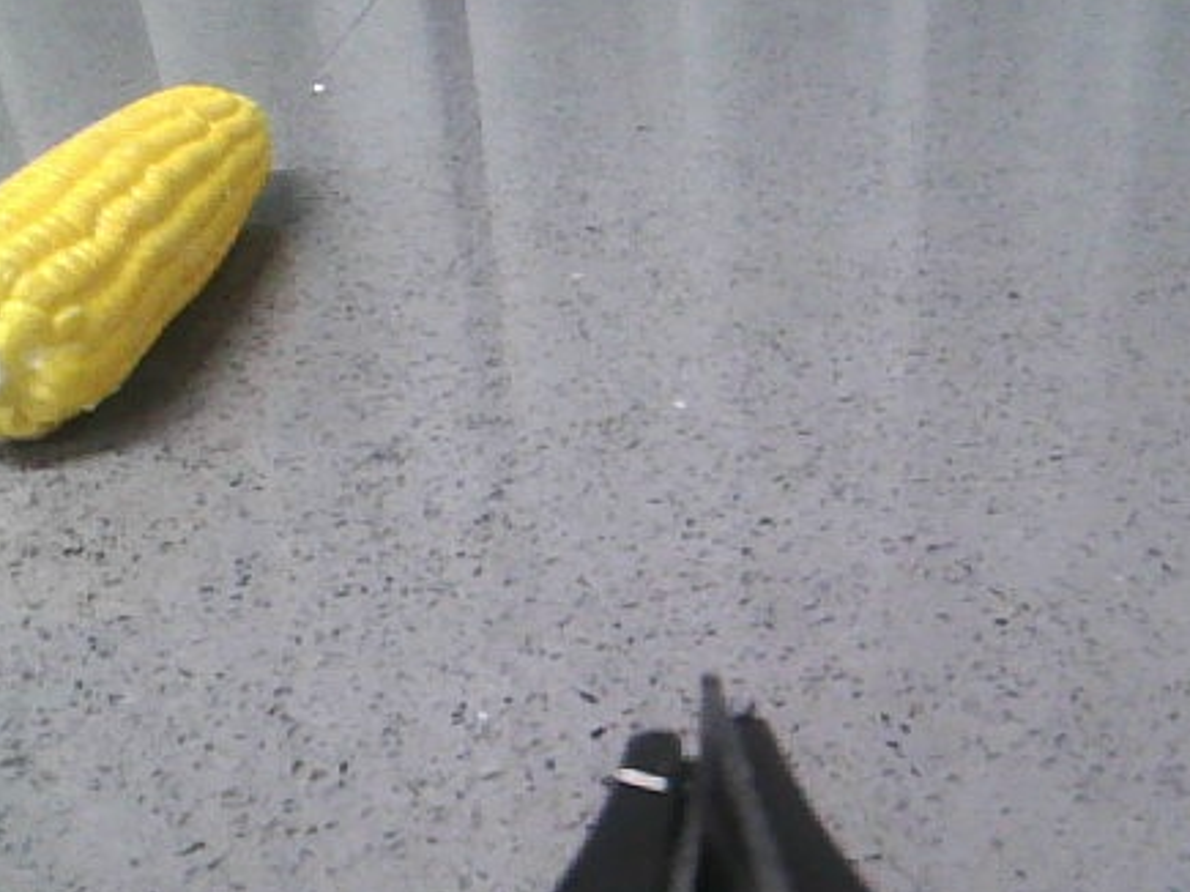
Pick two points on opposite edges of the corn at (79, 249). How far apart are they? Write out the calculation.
Real size ~ 5.4 cm
Edges: (19, 167), (151, 348)
Apparent size = sqrt((151 - 19)**2 + (348 - 167)**2) = 224 px
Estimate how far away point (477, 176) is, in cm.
44.2
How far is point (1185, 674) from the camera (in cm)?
22.3
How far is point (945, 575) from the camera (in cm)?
24.8
